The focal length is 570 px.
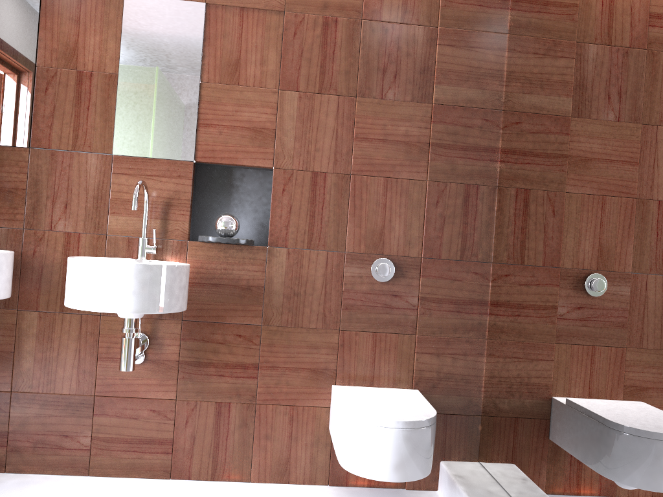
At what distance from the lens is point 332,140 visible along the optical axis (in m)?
2.34

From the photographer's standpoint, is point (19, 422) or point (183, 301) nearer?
point (183, 301)

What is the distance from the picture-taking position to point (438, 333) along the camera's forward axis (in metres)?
2.36

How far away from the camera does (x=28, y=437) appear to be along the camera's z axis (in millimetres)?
2238

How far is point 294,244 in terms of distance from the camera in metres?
2.32

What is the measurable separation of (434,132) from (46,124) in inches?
60.7

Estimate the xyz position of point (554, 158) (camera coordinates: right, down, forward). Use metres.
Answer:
(0.73, -0.29, 1.88)

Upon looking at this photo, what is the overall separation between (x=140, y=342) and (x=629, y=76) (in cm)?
186

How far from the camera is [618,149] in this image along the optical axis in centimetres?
152

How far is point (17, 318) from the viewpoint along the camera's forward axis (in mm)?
2236

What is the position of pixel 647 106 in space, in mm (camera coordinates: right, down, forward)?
(775, -349, 1410)

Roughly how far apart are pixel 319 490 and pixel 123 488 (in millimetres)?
747

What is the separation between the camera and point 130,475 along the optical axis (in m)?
2.27

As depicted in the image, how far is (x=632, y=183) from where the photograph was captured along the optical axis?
1.45 metres

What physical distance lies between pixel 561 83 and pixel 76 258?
5.57 ft

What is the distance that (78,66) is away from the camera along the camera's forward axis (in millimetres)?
2254

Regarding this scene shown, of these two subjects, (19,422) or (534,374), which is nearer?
(534,374)

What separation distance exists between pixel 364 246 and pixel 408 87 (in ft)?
2.22

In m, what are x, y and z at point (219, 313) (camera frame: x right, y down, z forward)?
(-0.45, 0.26, 2.30)

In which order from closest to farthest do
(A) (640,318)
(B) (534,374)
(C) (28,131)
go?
(A) (640,318) < (B) (534,374) < (C) (28,131)

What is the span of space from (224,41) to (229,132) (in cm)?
37

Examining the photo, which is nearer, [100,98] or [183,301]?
[183,301]

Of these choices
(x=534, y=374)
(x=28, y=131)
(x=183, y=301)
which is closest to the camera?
(x=534, y=374)
